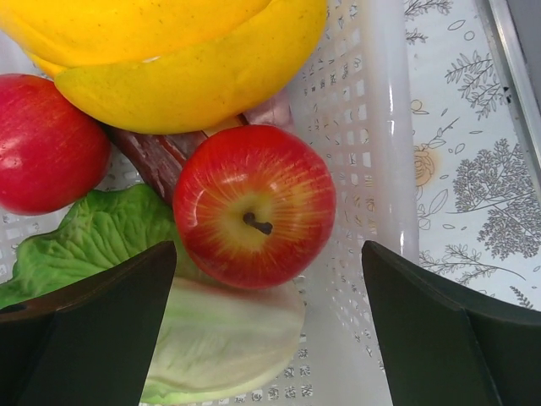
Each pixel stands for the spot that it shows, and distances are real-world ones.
Operator: I want to know how far the spot at [157, 189] is from the spot at [169, 276]. No need to be exact. Tell me briefly.
Robot: Around 0.09 metres.
Operator: Work out which of the spot at [157, 189] and the spot at [428, 356] is closer to the camera. Tell me briefly.
Robot: The spot at [428, 356].
Operator: Do you think the spot at [513, 290] or the spot at [169, 276] is closer to the camera? Answer in a sentence.
Robot: Pretty sure it's the spot at [169, 276].
Operator: How far is the spot at [446, 161] from where the picture was taken? No need to be exact. Tell me briefly.
Robot: Close to 0.24 metres.
Operator: Need to know how much deeper the spot at [408, 30] is than the spot at [303, 167]. No need to be exact. Answer in a sentence.
Robot: The spot at [408, 30] is farther by 0.08 metres.
Operator: Distance from the spot at [428, 356] to the spot at [408, 30]? No need to be exact. Tell me briefly.
Robot: ~0.22 metres
